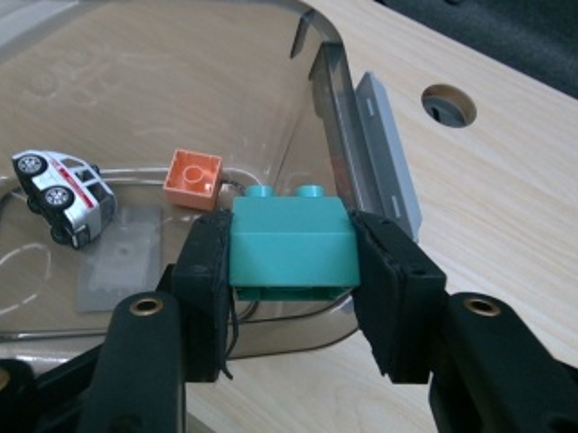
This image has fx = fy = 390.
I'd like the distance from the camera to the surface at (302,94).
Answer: 202 mm
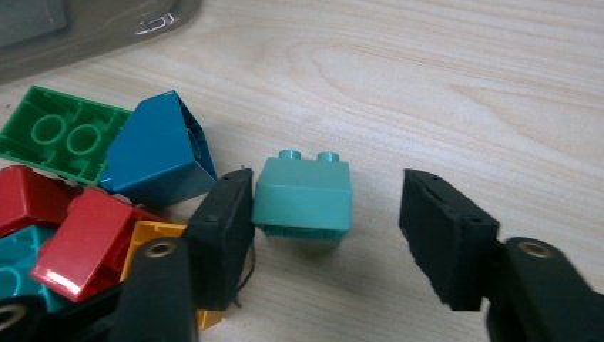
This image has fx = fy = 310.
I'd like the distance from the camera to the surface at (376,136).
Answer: 140 mm
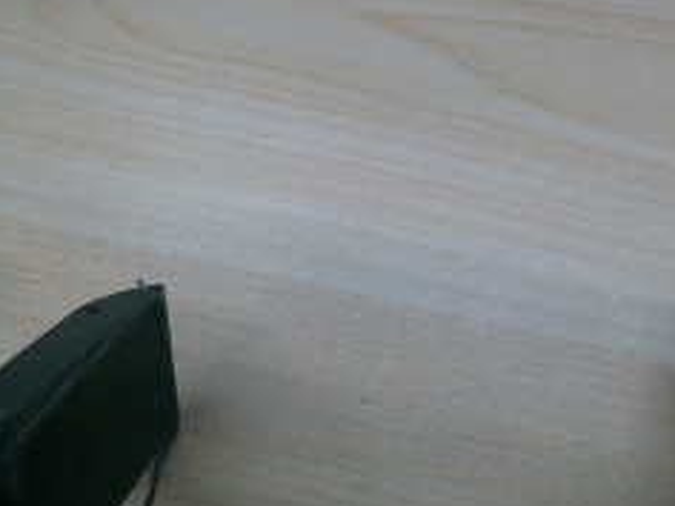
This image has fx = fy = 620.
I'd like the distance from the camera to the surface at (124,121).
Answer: 133 mm
